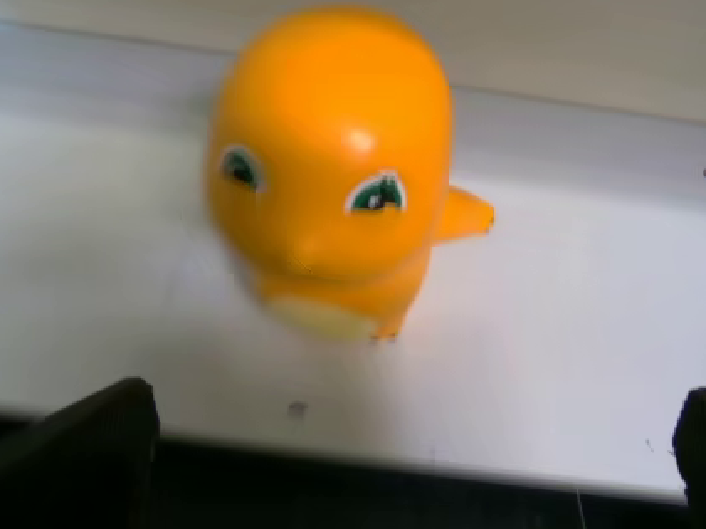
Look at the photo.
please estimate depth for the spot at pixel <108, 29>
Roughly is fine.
29 cm

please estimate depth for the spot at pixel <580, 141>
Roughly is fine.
27 cm

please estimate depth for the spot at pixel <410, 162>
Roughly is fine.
13 cm

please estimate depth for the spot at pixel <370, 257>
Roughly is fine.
14 cm

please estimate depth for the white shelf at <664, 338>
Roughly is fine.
22 cm

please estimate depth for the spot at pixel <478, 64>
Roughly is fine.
27 cm

